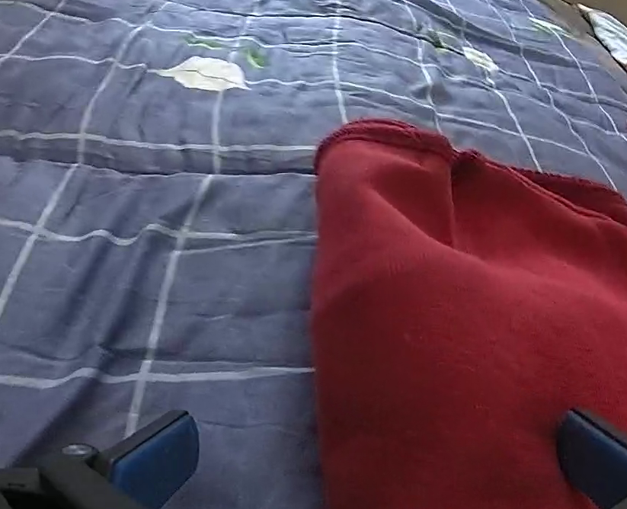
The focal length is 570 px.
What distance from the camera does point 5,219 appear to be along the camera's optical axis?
0.205 meters

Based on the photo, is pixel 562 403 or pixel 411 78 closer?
pixel 562 403

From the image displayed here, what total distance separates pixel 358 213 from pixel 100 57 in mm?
220

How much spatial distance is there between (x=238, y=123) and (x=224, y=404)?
0.162m

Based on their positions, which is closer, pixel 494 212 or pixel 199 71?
pixel 494 212

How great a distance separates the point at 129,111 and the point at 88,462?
0.221 meters

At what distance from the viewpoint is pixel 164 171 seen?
0.253 m

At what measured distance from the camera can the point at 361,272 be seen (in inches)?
6.16

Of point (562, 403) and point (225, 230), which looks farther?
point (225, 230)

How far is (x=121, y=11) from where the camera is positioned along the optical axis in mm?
359

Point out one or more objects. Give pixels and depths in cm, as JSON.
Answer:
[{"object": "folded red garment", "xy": [495, 307], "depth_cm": 15.3}, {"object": "blue quilt", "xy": [68, 132], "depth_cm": 25.4}]

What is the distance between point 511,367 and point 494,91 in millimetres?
328

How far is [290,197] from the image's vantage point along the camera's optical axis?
0.837 feet

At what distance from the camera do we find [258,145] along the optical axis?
0.909 feet

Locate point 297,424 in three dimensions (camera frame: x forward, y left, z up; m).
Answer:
(0.176, 0.006, -0.055)

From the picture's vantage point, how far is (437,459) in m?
0.132

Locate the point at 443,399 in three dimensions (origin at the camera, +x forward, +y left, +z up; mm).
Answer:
(138, -33, -37)

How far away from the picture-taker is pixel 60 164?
0.239 metres
